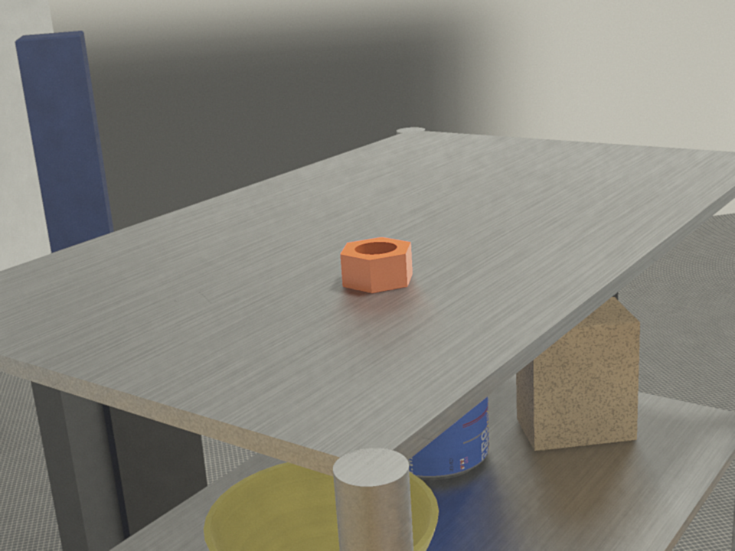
> Straight-line distance, the nut @ (378, 267) to the box @ (583, 383)?
[a] 237 millimetres
[b] 67 millimetres
[c] 126 millimetres
[d] 36 millimetres
[a]
> Out of the spot at (483, 413) and the nut @ (378, 267), which is closer in?
[a] the spot at (483, 413)
[b] the nut @ (378, 267)
[b]
> How far is the spot at (33, 480) to the spot at (733, 314)?
[a] 2915 millimetres
[b] 4665 millimetres
[c] 7466 millimetres
[a]
> Need depth of the box @ (583, 383) from the camera.
[a] 382 millimetres
[b] 573 millimetres
[c] 861 millimetres
[d] 1294 millimetres
[b]
> distance camera the spot at (114, 254)
[a] 452 millimetres
[b] 288 millimetres
[c] 1112 millimetres
[d] 709 millimetres
[a]
> Could you estimate how far the spot at (733, 314) is from the camera?
[a] 4318 millimetres
[b] 6512 millimetres
[a]
> From where this photo was taken, how far away is the spot at (648, 389)?
[a] 3684 millimetres
[b] 1692 millimetres
[a]
> Which of the spot at (691, 169) or the spot at (227, 449) is the shorter distance from the camera?
[a] the spot at (691, 169)
[b] the spot at (227, 449)
[a]
